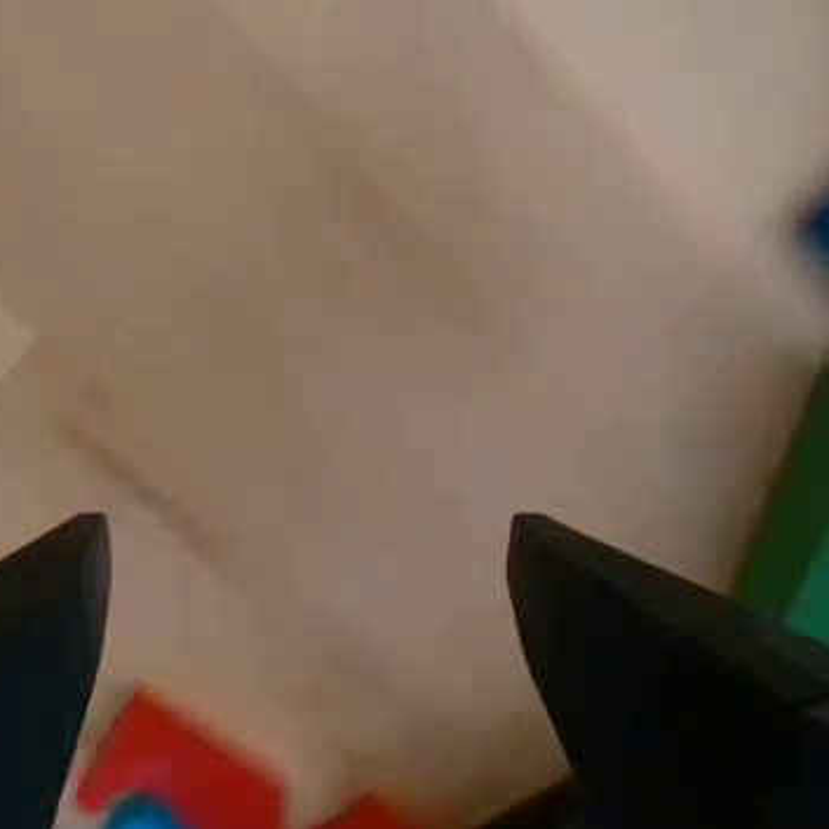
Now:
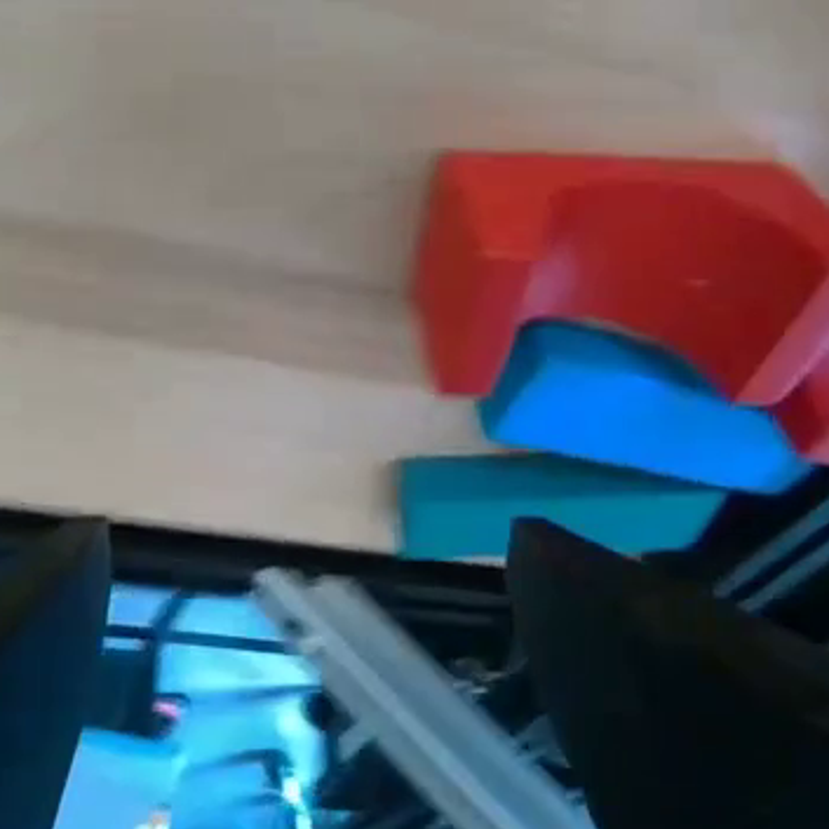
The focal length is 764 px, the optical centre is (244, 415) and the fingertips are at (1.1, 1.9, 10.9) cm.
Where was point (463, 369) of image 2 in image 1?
[88, 796]
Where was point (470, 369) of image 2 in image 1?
[94, 800]
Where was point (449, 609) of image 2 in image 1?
out of view
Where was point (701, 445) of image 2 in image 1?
out of view
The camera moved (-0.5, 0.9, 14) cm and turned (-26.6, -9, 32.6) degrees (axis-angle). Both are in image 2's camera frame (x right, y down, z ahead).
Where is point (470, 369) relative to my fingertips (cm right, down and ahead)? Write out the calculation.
In image 1: (94, 800)
Lens distortion: small
With the camera's turn undone = (94, 800) rotated by (26.6, 9, -32.6) degrees = (333, 418)
Disparity in x = 333 - 470 = -137 px
Pixels from centre = 333 - 244 = 89 px
Depth = (focal length * move right - pixels from centre * move ahead) / disparity = (764 * (-0.5) - 89 * 14) / (-137) = (-382 - 1246) / (-137) = -1628 / (-137) = 11.9 cm
Right of the camera = (x - centre x) * depth / focal length = (470 - 244) * 11.9 / 764 = 3.5 cm
Down from the camera = (y - centre y) * depth / focal length = (369 - 415) * 11.9 / 764 = -0.7 cm
Offset = (right, down, depth) - fingertips = (3.5, -0.7, 11.9) - (1.1, 1.9, 10.9) = (2.4, -2.6, 1.0) cm
Between the fingers? no
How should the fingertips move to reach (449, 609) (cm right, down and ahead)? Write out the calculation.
In image 1: out of view, so can't triangulate
Estimated depth ≈ 21.6 cm
Right of the camera = (x - centre x) * depth / focal length = (449 - 244) * 21.6 / 764 = 5.8 cm
Down from the camera = (y - centre y) * depth / focal length = (609 - 415) * 21.6 / 764 = 5.5 cm
Offset = (right, down, depth) - fingertips = (5.8, 5.5, 21.6) - (1.1, 1.9, 10.9) = (4.7, 3.6, 10.7) cm
Between the fingers? no
